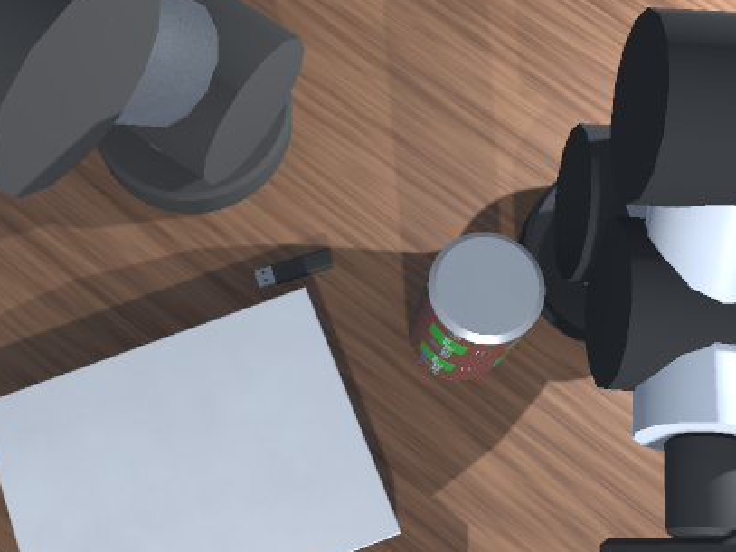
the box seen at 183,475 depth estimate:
0.680 metres.
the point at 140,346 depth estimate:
0.700 metres.
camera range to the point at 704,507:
0.538 metres.
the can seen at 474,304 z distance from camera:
0.618 metres.
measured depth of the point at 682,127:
0.484 metres.
